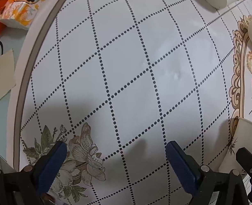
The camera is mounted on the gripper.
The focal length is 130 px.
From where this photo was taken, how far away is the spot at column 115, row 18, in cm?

It's roughly 14.8 cm from the lens.

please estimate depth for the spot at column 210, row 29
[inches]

Close to 5.7 in.

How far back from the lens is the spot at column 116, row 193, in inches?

The depth is 6.1 in.

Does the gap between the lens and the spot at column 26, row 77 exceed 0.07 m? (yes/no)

Yes

